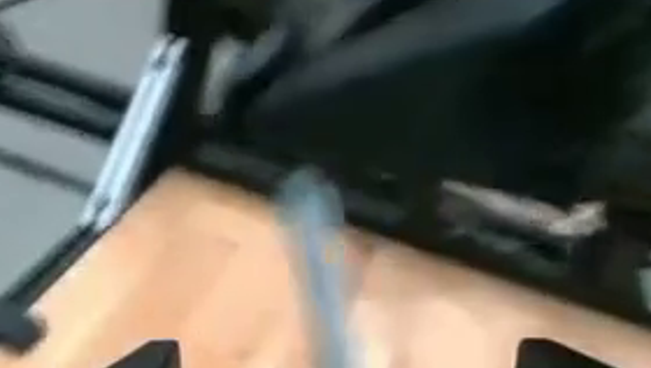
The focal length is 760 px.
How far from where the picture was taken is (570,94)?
153 millimetres

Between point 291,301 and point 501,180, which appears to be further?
point 291,301

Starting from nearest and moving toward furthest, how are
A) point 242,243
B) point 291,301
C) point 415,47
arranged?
point 415,47
point 291,301
point 242,243

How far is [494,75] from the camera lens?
144 millimetres

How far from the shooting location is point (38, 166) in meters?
2.13

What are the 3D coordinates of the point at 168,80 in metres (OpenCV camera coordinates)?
(-0.120, -0.078, 0.569)

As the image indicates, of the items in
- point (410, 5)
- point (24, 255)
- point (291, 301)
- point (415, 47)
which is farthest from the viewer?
point (24, 255)

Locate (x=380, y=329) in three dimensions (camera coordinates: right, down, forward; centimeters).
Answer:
(3.7, 10.0, 51.2)

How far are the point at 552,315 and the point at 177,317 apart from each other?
283 mm

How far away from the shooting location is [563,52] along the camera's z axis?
0.15 m

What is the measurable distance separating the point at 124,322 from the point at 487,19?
14.55 inches

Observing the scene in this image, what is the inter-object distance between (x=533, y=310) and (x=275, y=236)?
0.20 m

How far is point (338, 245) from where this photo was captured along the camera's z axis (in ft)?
1.92

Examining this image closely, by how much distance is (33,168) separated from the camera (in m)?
2.11

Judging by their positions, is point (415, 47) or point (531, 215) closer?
point (415, 47)

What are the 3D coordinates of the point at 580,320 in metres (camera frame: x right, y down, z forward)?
(0.191, 0.104, 0.575)

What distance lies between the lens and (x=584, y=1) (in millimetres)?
144

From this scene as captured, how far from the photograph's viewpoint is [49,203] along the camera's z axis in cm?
199.2

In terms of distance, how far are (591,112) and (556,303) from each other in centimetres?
46.4

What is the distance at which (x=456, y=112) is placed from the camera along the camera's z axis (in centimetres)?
14.4

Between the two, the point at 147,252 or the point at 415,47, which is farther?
the point at 147,252

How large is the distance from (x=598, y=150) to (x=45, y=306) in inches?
15.18

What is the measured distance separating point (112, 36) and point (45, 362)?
8.450 feet
